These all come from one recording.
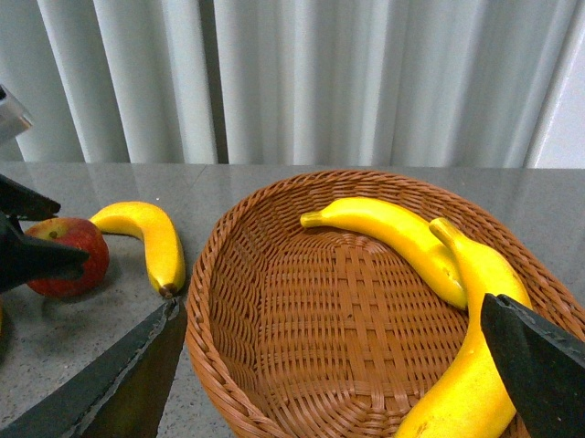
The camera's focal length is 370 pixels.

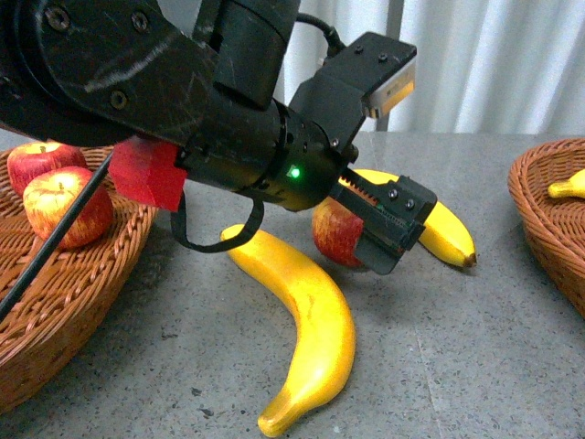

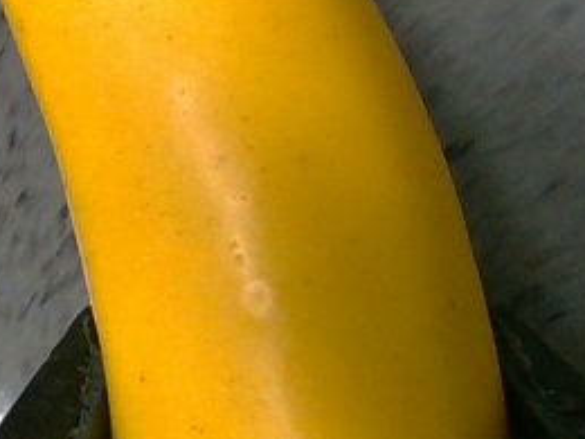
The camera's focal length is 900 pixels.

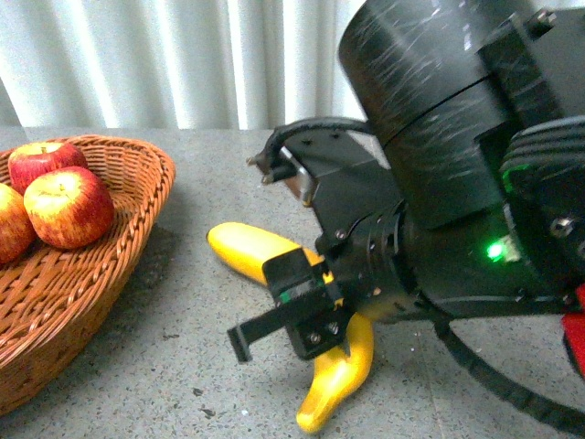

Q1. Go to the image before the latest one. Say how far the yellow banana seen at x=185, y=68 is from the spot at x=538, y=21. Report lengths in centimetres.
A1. Around 8.2 centimetres

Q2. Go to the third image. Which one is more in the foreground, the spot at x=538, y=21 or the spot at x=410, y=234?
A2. The spot at x=410, y=234

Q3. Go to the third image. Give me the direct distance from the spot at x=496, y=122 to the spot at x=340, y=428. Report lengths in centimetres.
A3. Around 7.6 centimetres

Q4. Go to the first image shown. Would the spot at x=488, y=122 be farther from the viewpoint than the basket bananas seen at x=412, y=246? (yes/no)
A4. Yes

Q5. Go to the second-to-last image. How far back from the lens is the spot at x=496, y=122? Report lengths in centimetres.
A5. Around 13.7 centimetres

